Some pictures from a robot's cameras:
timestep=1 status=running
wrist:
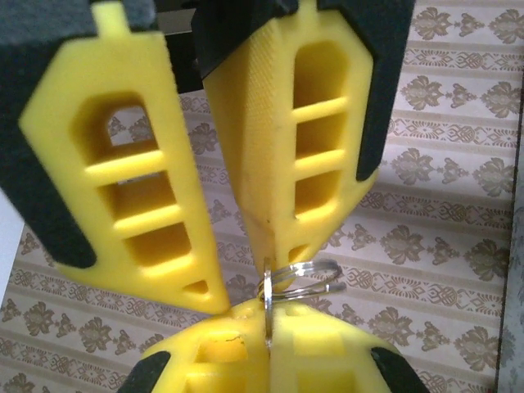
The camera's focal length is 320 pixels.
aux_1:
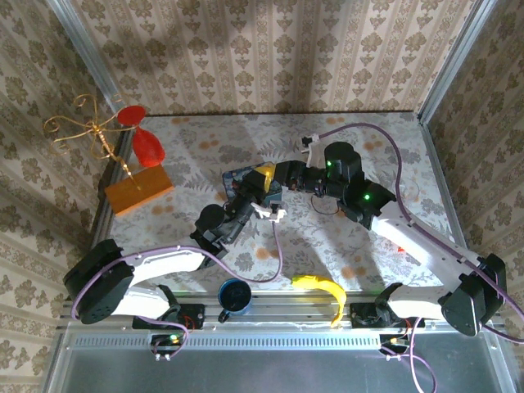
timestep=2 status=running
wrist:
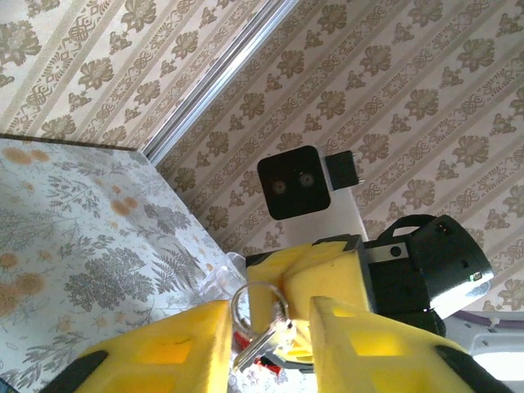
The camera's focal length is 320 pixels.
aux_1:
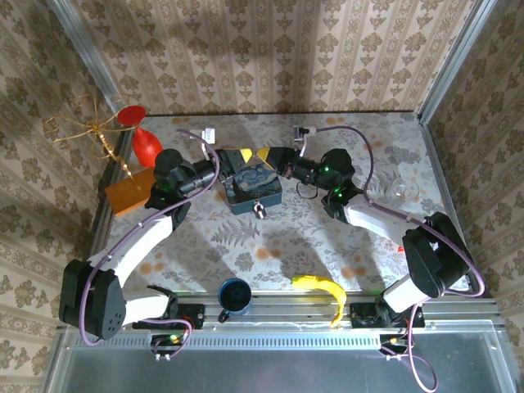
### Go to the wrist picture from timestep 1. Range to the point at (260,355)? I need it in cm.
6 centimetres

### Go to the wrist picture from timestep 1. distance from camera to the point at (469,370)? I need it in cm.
50 centimetres

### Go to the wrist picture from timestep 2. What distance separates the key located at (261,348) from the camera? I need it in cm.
12 centimetres

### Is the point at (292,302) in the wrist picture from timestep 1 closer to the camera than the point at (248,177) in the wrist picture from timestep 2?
yes

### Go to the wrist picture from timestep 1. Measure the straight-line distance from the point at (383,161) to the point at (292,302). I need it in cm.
55 centimetres

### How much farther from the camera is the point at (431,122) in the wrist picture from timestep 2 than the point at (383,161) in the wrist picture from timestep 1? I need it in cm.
10 centimetres

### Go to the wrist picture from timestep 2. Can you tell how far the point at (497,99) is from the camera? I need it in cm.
64 centimetres

